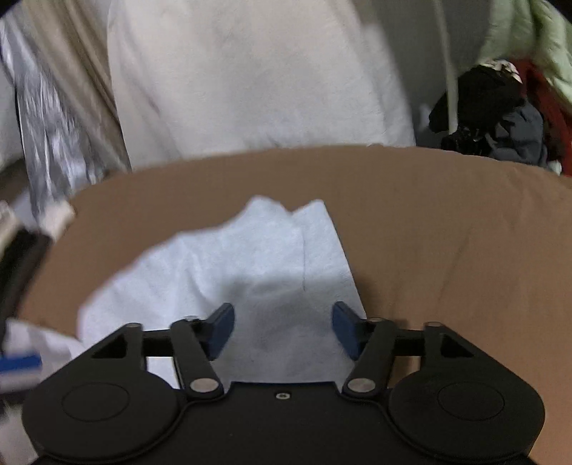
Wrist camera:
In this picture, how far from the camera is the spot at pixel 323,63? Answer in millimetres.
355 mm.
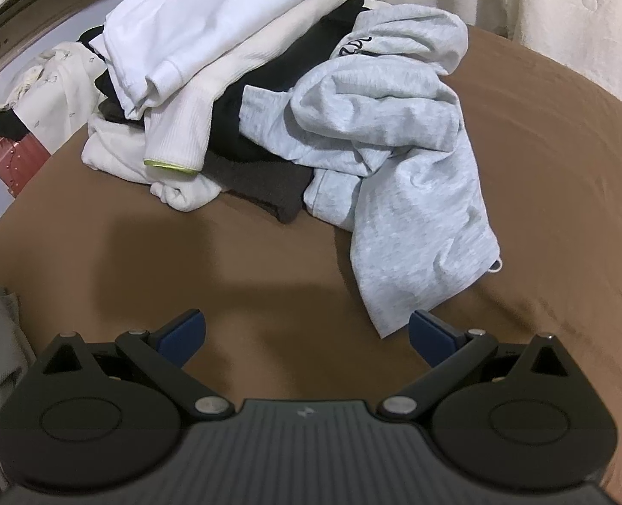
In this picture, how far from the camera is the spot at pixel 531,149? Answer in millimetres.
300 mm.
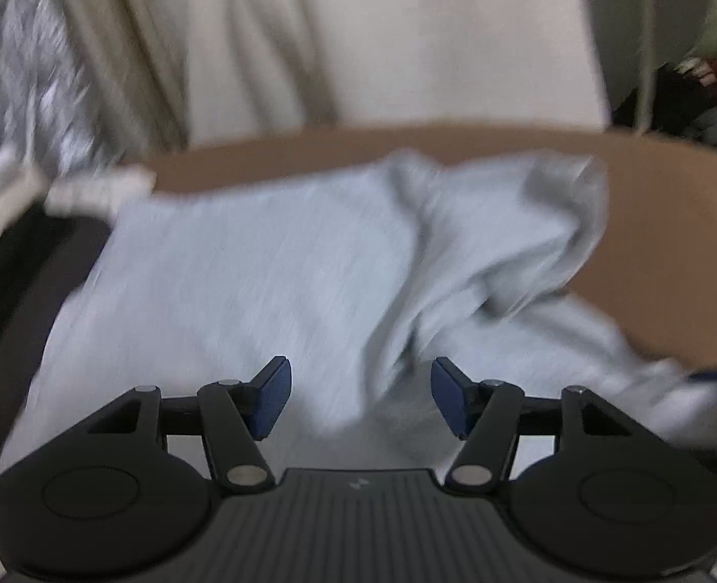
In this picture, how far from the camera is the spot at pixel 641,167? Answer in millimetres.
313 mm.
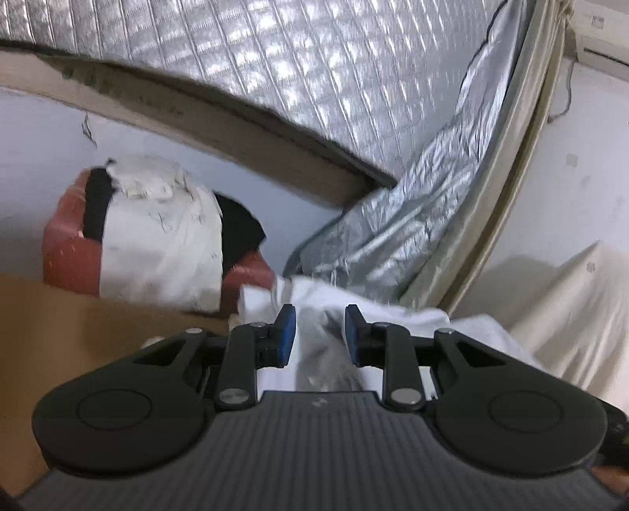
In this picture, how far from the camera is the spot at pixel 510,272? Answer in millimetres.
1092 mm.
